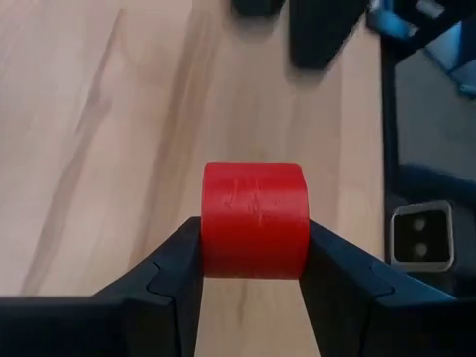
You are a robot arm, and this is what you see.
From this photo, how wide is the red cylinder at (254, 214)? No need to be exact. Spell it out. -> three centimetres
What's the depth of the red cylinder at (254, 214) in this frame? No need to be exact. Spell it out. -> nine centimetres
